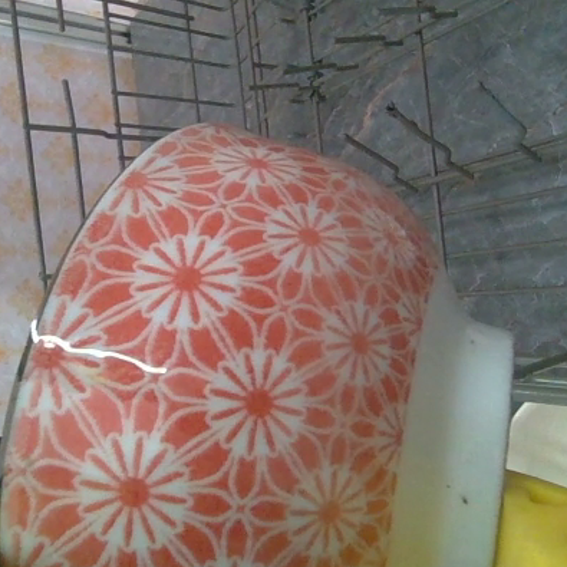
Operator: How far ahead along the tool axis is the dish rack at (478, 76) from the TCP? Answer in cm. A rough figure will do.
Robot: 34 centimetres
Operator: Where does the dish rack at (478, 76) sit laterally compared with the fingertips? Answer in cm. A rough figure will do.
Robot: right by 14 centimetres
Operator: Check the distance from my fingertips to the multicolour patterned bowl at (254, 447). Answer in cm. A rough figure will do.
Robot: 3 centimetres
